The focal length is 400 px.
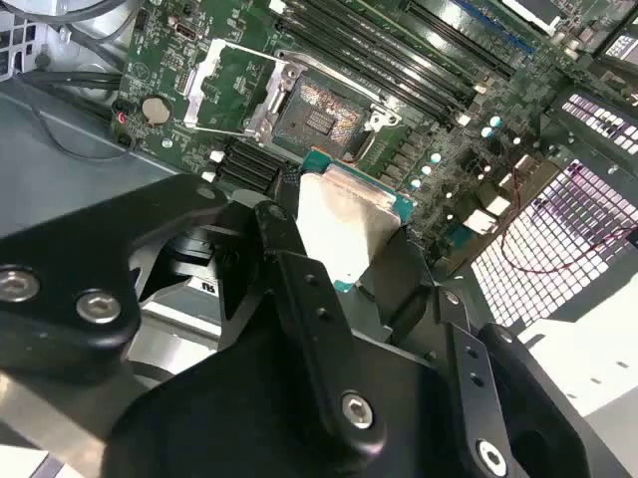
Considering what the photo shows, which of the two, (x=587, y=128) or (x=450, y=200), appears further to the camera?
(x=450, y=200)

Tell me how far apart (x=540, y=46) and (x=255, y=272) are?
8.56 inches

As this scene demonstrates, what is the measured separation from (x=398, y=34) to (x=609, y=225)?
17.8cm

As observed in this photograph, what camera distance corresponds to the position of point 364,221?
0.148 m

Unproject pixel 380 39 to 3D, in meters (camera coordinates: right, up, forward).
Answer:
(0.043, 0.134, 0.265)

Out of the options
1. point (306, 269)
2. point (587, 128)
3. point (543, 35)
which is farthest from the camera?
point (587, 128)

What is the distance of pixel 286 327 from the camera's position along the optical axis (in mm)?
77

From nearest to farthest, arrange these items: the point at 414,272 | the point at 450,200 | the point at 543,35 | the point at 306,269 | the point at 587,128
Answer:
1. the point at 306,269
2. the point at 414,272
3. the point at 543,35
4. the point at 587,128
5. the point at 450,200

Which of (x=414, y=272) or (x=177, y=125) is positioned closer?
(x=414, y=272)

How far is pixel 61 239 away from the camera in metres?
0.068

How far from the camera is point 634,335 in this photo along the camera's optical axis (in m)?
0.447

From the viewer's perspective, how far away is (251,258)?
107 millimetres

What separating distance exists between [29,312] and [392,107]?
27.9 cm

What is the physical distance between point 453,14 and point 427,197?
13.9 cm

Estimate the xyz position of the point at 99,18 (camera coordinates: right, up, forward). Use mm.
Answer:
(-154, 155, 276)

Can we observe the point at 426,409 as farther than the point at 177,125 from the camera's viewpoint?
No

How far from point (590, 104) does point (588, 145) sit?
2.6 centimetres

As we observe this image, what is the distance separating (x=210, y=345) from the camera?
0.226 m

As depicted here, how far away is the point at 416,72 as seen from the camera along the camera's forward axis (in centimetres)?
27.8

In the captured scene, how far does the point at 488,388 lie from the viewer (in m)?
0.081

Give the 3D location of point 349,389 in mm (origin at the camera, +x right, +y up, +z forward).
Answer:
(5, -25, 64)

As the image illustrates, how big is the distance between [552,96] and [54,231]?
324 mm

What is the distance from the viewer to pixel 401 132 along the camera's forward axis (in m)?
0.305
